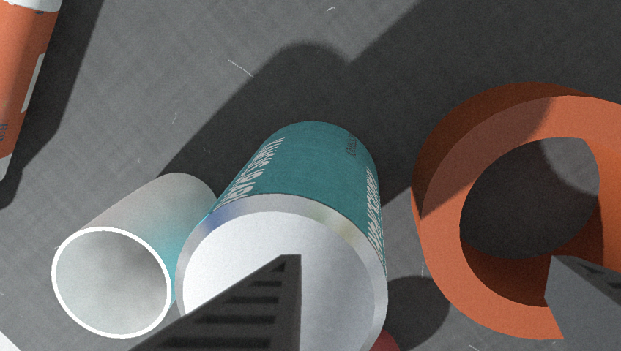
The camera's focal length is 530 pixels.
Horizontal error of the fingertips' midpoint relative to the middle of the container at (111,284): 12.0 cm
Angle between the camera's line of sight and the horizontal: 73°
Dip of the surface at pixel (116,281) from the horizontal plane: 89°
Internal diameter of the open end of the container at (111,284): 4.6 cm
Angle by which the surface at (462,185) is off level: 0°
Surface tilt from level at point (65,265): 90°
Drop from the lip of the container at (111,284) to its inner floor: 8.0 cm
